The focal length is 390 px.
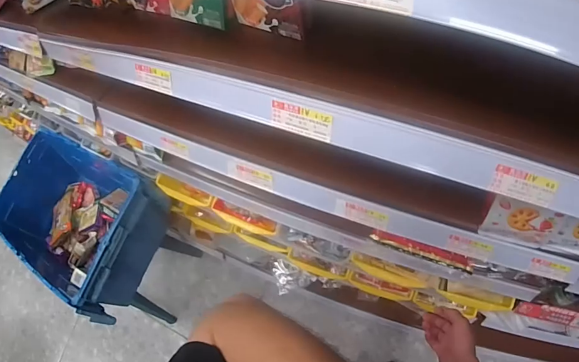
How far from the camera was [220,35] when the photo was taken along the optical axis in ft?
1.487

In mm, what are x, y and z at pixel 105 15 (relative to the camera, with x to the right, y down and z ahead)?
(-300, -252, 523)

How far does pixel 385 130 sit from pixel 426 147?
4.0cm

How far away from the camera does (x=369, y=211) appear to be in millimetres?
518

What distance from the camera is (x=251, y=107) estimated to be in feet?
1.272

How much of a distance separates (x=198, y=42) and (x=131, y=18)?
13.3 cm

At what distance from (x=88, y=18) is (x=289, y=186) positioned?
43.8cm

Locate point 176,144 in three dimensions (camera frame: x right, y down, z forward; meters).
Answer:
(-0.192, -0.058, 0.632)

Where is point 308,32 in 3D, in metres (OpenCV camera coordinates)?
(0.019, -0.161, 0.399)

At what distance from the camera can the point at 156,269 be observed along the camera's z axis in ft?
5.590

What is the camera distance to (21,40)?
0.574m

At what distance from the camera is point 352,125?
34.9 centimetres

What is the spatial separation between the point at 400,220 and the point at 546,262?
0.718ft

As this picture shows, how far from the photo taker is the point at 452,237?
0.483m

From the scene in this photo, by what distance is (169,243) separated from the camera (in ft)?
5.236

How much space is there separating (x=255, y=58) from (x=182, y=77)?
9.3 centimetres

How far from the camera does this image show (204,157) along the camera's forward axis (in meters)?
0.612
